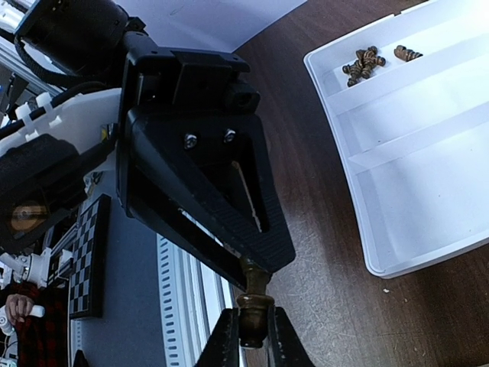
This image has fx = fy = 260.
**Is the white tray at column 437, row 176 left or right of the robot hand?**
right

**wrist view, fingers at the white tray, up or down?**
up

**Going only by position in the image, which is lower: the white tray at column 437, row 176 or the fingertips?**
the fingertips

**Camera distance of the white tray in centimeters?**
~18.7cm

